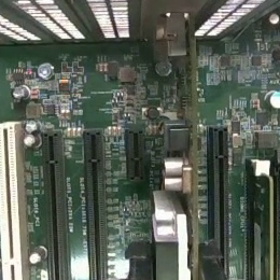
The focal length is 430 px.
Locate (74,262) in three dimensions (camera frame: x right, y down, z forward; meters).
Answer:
(-0.033, 0.062, 0.218)

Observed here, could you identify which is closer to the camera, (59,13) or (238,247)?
(59,13)

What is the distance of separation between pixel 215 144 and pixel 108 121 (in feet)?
0.179

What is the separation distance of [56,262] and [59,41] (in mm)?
110

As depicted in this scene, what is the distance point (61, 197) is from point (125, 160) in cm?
3.7

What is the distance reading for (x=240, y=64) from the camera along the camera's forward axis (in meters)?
0.210

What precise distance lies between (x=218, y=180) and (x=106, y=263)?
7.1 centimetres

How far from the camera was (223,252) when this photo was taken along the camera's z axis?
21.7cm

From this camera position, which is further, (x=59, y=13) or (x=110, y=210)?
(x=110, y=210)

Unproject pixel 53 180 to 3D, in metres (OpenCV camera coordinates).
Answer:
(-0.043, 0.020, 0.213)

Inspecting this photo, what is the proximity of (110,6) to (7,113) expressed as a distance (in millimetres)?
106

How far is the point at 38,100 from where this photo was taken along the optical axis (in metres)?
0.210

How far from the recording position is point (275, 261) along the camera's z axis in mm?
218

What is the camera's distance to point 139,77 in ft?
0.690

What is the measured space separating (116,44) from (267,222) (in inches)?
4.53

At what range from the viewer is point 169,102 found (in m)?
0.212

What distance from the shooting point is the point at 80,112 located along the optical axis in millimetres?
211

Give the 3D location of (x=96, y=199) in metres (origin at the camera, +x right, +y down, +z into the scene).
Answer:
(-0.022, 0.030, 0.214)

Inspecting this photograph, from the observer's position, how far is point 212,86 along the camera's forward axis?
211mm

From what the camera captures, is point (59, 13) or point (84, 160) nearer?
point (59, 13)

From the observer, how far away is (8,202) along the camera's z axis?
20.5 cm
